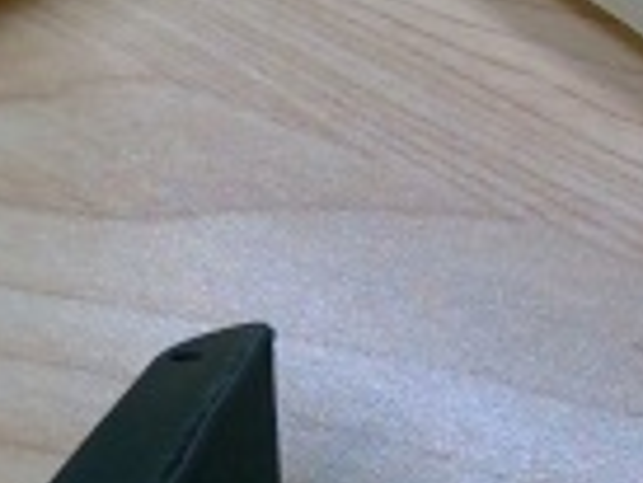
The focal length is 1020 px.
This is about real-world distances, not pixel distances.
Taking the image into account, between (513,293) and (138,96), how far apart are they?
0.196 ft

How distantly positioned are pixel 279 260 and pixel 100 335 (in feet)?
0.074

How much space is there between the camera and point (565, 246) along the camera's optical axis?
12.3 cm

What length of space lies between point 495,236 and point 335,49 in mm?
39

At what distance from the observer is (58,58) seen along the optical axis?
152mm

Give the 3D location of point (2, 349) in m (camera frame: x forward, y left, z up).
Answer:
(0.125, 0.036, -0.013)

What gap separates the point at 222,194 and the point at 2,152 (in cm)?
3.1

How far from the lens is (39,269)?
0.131 m

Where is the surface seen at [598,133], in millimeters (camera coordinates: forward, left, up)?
(133, -37, 14)

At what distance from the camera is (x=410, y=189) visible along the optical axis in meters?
0.131

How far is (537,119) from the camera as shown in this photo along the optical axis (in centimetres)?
13.6

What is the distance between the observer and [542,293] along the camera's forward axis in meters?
0.120

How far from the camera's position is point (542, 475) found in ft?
0.349

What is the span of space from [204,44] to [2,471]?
0.217ft

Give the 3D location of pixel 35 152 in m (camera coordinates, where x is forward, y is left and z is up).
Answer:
(0.142, 0.037, 0.011)

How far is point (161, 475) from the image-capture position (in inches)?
2.69

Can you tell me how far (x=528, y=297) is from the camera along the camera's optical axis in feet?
0.392
